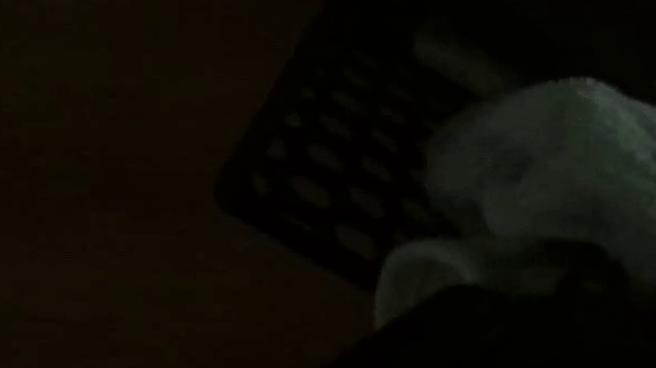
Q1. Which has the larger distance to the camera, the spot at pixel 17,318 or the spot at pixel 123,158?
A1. The spot at pixel 17,318

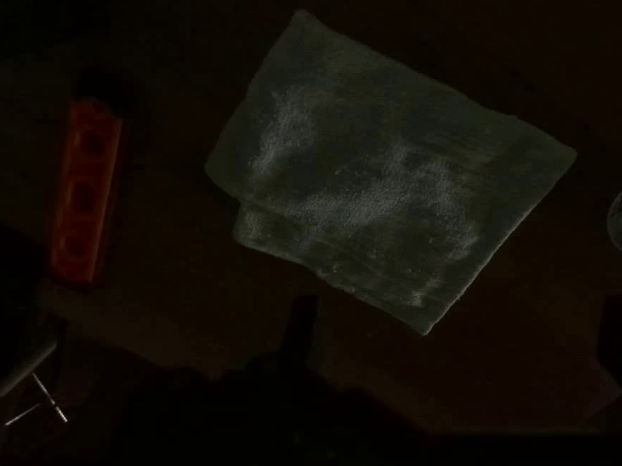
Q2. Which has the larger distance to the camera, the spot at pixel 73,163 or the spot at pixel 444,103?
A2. The spot at pixel 73,163

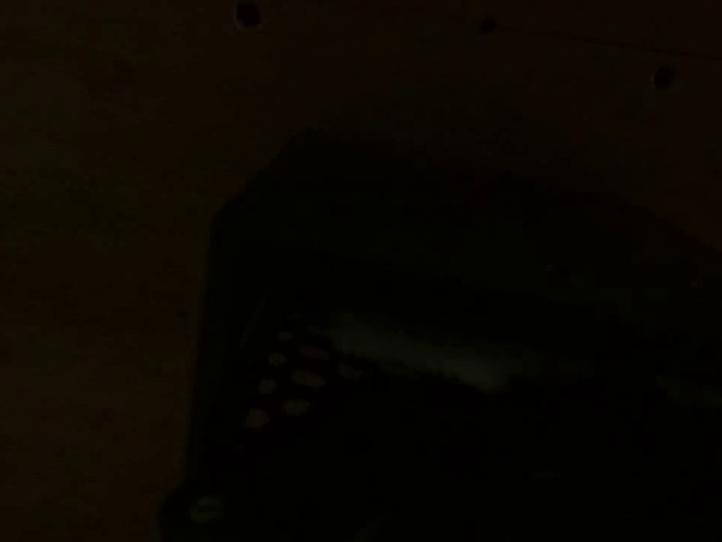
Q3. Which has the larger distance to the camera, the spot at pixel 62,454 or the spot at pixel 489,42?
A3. The spot at pixel 62,454

